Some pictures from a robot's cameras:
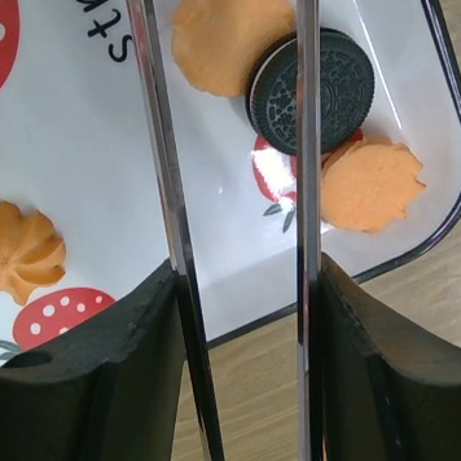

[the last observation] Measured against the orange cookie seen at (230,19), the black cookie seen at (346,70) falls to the right in the image.
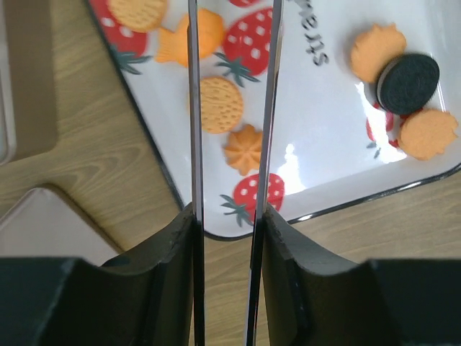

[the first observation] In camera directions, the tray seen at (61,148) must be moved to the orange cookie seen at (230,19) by 3 inches right, 1 inch up and 1 inch back.
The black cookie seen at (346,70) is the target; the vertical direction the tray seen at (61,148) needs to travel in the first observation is up.
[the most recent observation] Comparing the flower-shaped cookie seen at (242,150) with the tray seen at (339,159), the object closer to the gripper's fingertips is the flower-shaped cookie.
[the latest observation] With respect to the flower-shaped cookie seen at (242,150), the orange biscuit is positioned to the right in the frame.
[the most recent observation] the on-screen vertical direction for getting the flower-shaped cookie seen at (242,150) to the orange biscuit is up
